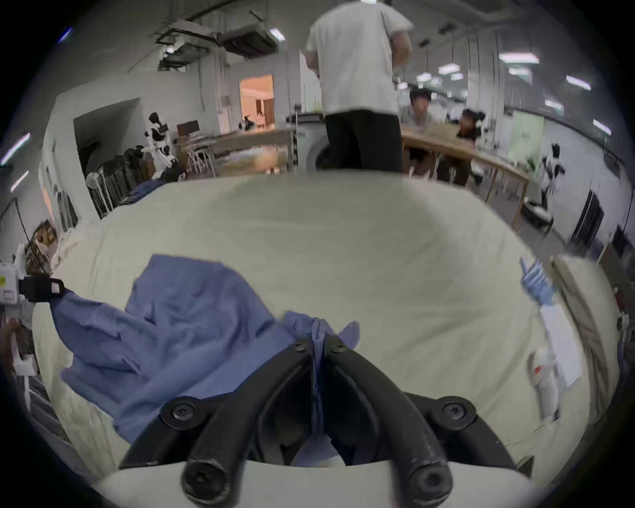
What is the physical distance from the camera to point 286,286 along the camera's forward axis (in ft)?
0.948

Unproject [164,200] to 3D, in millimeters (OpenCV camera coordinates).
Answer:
(-676, -237, 632)

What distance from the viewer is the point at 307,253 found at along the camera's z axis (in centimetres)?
34.7

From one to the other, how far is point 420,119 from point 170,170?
3.949 metres

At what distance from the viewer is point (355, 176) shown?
719 millimetres

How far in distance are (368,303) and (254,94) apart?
276.13 inches

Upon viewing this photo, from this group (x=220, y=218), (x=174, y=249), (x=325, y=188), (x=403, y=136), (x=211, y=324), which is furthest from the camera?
(x=403, y=136)

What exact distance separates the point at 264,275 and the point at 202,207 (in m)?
0.407

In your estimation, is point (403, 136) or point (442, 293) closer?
point (442, 293)

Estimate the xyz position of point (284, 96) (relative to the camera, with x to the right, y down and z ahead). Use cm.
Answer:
(-99.8, -474.2, 431.3)

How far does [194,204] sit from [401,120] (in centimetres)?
199.8

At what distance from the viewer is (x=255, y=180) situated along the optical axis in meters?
0.716

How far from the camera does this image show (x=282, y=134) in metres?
1.193

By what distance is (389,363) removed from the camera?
19.4 cm

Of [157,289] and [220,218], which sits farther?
[220,218]

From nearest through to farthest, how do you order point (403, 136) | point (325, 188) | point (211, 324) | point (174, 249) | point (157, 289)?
point (211, 324)
point (157, 289)
point (174, 249)
point (325, 188)
point (403, 136)

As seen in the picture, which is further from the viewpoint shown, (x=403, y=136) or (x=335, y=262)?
(x=403, y=136)

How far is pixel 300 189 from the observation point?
1.962 ft

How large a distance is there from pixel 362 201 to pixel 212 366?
0.517 meters

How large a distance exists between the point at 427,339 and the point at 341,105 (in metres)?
0.917

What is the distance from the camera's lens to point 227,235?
39.8 cm

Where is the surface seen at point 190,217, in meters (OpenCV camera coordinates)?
(-0.383, -0.110, 0.478)

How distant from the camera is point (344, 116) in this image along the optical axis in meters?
0.716
